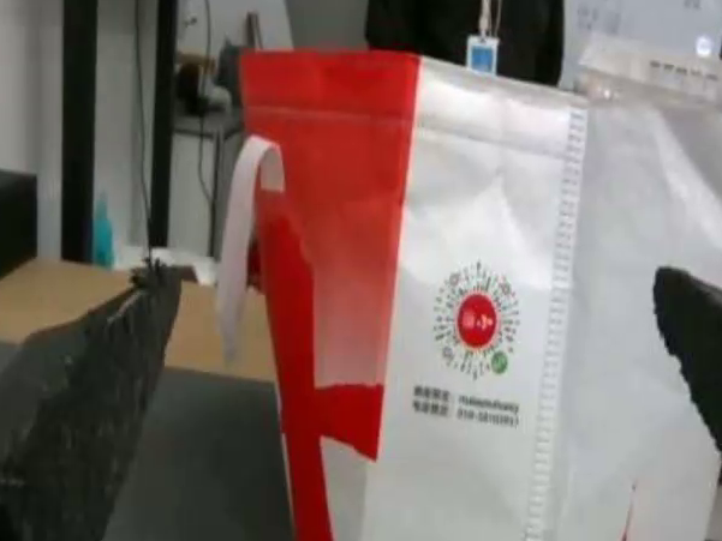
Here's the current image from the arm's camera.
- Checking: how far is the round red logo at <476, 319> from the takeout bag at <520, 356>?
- 0.029 m
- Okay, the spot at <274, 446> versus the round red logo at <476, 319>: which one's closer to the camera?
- the round red logo at <476, 319>
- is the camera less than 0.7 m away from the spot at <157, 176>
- no
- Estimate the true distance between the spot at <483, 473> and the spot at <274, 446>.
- 0.298 m
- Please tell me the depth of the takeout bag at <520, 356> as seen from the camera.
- 0.304 m
